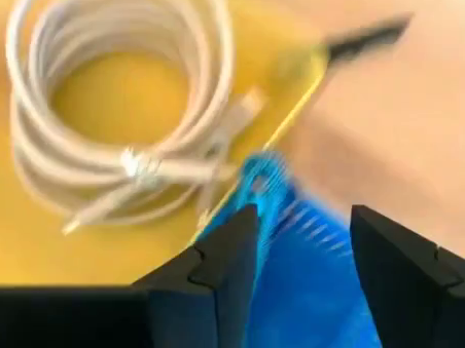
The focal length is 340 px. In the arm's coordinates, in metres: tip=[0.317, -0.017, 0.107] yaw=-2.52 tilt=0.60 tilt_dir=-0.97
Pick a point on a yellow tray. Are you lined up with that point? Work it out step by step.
Yellow tray: pixel (8, 246)
Spot straight below the gripper: (289, 230)
Offset right in the image ~ -0.185 m
Offset up in the image ~ -0.011 m
Image right, in the arm's axes = (cos(yaw), sin(yaw)) = (cos(-2.52), sin(-2.52)) = (-0.813, -0.582)
Image up, in the arm's axes = (-sin(yaw), cos(yaw)) = (0.582, -0.813)
Move = offset right * image right + offset up * image up = -0.185 * (-0.813, -0.582) + (-0.011) * (0.582, -0.813) = (0.144, 0.117) m
Target = tip + move = (0.317, -0.017) + (0.144, 0.117) = (0.461, 0.100) m
Distance to move = sqrt(0.144**2 + 0.117**2) = 0.186 m
Lined up (within 0.02 m)? 0.186 >= 0.02, so no
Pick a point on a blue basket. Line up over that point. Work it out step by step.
Blue basket: pixel (309, 307)
Spot straight below the gripper: (289, 230)
Offset right in the image ~ 0.013 m
Offset up in the image ~ -0.049 m
Image right, in the arm's axes = (cos(yaw), sin(yaw)) = (cos(-2.52), sin(-2.52)) = (-0.813, -0.582)
Image up, in the arm's axes = (-sin(yaw), cos(yaw)) = (0.582, -0.813)
Move = offset right * image right + offset up * image up = 0.013 * (-0.813, -0.582) + (-0.049) * (0.582, -0.813) = (-0.039, 0.032) m
Target = tip + move = (0.317, -0.017) + (-0.039, 0.032) = (0.278, 0.015) m
Distance to move = sqrt((-0.039)**2 + 0.032**2) = 0.050 m
Lined up already (within 0.02 m)? 0.050 >= 0.02, so no
